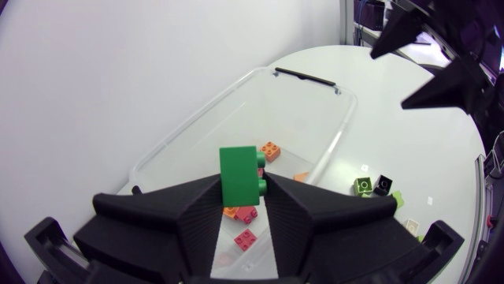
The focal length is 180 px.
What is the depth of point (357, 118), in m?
0.400
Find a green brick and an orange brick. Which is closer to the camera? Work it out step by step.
Green brick: at (244, 185), depth ≈ 8.9 cm
Orange brick: at (270, 148), depth ≈ 37.1 cm
Comparison: 8.9 < 37.1
Closer: green brick
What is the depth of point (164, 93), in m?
0.434
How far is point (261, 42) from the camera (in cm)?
62.6
